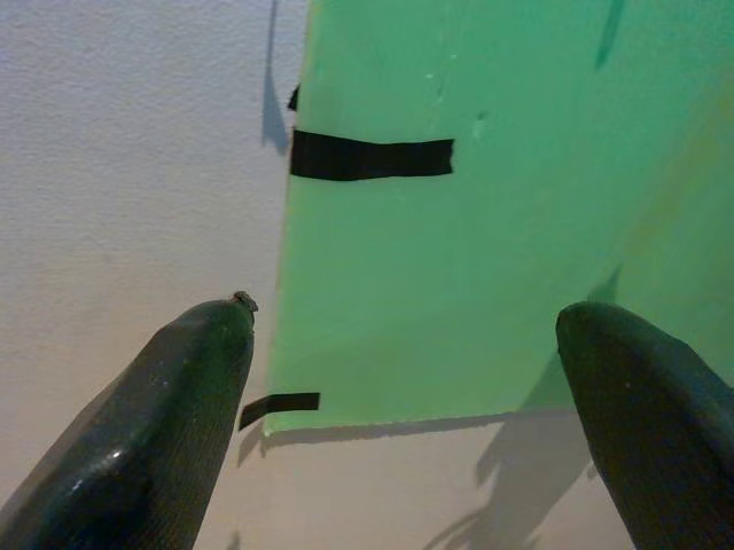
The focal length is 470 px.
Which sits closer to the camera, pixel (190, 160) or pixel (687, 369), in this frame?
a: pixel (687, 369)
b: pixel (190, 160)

a

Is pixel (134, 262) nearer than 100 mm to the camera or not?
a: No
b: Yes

a

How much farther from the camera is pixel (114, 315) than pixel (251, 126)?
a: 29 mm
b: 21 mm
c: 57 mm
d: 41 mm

d

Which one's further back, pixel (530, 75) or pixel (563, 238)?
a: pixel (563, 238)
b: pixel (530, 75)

a

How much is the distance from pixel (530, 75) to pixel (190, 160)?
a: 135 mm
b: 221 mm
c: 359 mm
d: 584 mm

a

